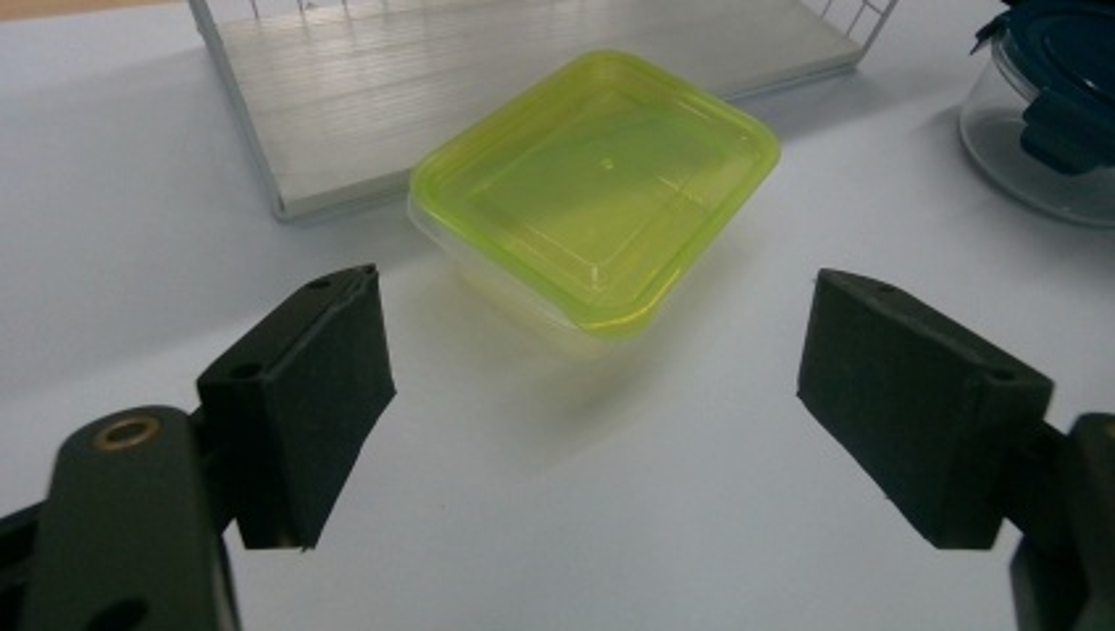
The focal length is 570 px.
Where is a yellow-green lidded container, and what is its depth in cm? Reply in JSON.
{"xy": [598, 185], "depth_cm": 24.1}
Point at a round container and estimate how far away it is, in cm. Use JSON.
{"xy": [1045, 130], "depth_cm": 30.6}
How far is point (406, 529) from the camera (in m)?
0.194
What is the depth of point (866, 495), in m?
0.223
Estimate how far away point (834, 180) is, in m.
0.332
